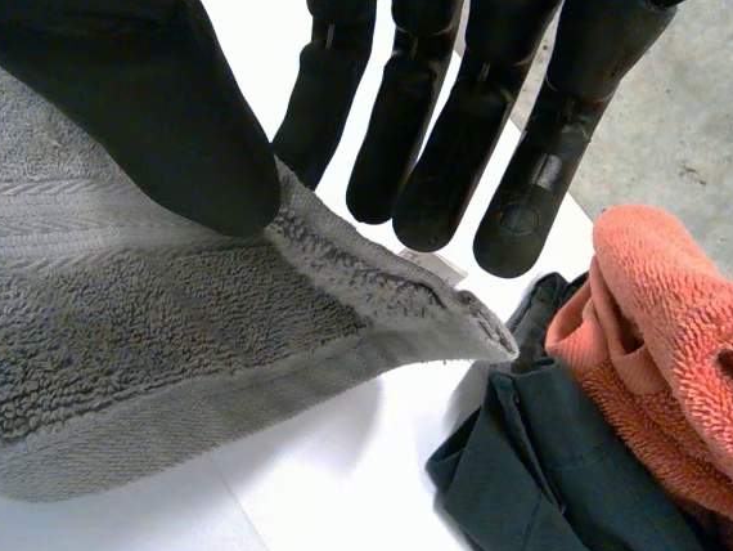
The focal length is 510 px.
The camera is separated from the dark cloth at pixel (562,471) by 18.8 cm.
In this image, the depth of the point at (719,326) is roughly 14.1 cm.
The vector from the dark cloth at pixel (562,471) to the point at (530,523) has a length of 2.3 cm.
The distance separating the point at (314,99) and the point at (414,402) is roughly 14.5 cm.
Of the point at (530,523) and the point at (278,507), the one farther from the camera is the point at (530,523).
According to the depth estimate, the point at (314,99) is 14.1 cm from the camera.
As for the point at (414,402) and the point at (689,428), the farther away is the point at (414,402).
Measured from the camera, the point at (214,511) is 15.1 cm away.
